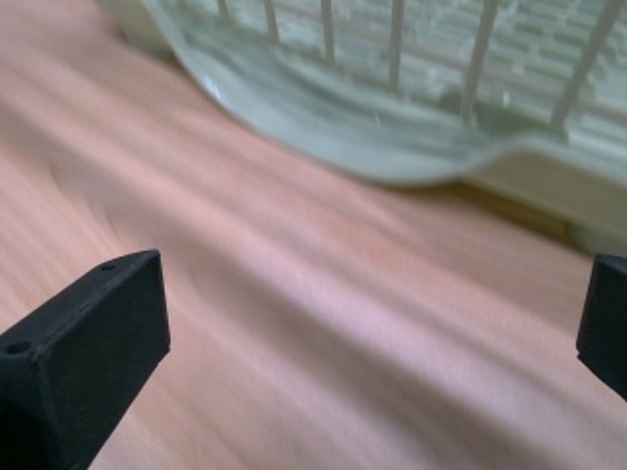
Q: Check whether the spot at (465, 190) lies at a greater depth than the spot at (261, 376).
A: yes
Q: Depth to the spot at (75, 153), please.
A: 207 millimetres
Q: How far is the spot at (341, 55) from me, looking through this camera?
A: 186 millimetres
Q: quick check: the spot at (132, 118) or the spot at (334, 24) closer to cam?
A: the spot at (334, 24)
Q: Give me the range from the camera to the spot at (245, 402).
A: 129 millimetres
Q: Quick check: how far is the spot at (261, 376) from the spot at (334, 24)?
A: 136 millimetres
